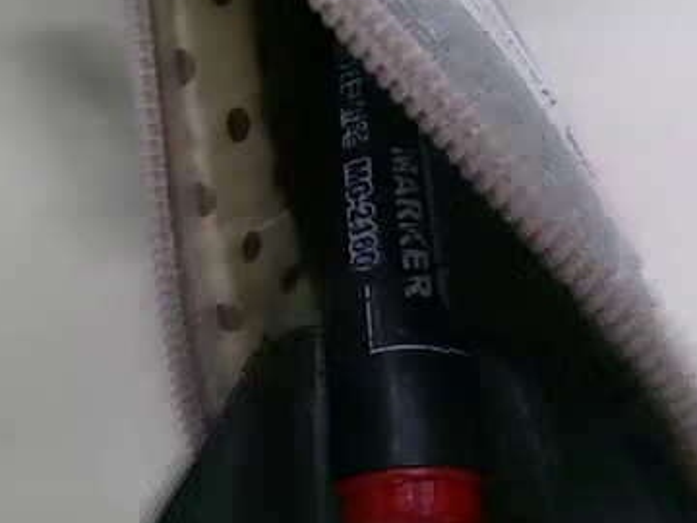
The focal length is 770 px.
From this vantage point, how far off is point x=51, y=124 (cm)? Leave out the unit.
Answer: 13.0
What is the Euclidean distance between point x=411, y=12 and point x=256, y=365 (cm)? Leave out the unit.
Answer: 4.1
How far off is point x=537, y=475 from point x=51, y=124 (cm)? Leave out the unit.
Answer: 10.2
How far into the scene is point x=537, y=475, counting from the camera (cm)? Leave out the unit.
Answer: 6.7
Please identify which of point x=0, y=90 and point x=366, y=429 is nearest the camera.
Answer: point x=366, y=429
